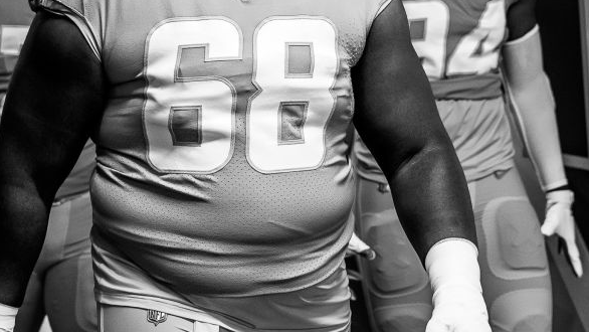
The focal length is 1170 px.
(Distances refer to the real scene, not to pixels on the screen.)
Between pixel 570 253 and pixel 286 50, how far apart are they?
1542 millimetres

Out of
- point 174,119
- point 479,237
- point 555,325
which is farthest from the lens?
point 555,325

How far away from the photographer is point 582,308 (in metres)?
3.38

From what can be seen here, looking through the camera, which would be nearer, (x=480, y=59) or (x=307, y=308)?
(x=307, y=308)

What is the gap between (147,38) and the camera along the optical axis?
5.03 ft

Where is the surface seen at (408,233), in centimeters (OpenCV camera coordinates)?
(16, 10, 169)

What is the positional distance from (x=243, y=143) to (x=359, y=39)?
0.73ft

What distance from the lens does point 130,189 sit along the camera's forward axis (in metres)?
1.58

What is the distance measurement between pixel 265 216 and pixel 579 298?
205cm

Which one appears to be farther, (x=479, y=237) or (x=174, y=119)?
(x=479, y=237)

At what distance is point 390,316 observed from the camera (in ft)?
8.96

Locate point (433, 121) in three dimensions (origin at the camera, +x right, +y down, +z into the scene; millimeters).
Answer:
(201, -65, 1682)

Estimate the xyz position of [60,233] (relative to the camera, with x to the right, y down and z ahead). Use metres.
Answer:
(-0.52, 0.15, 2.62)

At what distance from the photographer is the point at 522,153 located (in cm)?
370

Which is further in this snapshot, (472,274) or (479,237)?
(479,237)

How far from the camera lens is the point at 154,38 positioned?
1535 millimetres

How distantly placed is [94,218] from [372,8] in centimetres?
50

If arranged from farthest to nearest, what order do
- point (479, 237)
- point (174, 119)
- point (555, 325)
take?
point (555, 325), point (479, 237), point (174, 119)

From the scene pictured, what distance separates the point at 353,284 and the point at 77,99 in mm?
2143

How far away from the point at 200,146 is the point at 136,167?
96mm

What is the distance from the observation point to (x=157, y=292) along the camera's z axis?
1588mm

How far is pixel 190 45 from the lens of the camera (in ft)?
5.05

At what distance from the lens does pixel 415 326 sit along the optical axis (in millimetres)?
2708
